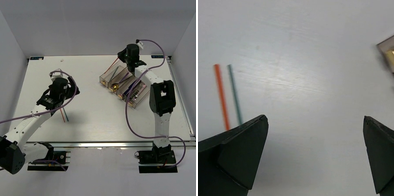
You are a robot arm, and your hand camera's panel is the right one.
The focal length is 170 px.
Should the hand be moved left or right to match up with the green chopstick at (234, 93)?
Looks like left.

